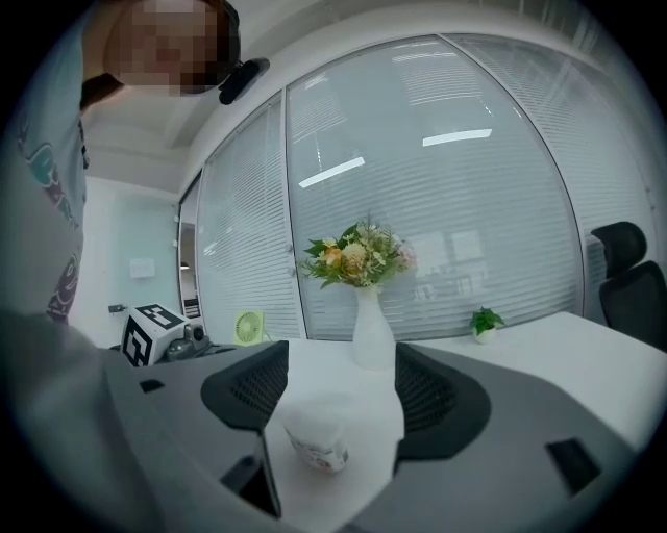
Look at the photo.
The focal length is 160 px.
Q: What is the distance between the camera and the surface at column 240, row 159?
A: Its depth is about 85.7cm.
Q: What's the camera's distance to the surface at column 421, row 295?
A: The depth is 43.1cm.
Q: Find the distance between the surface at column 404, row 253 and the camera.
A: Maybe 35.2cm.
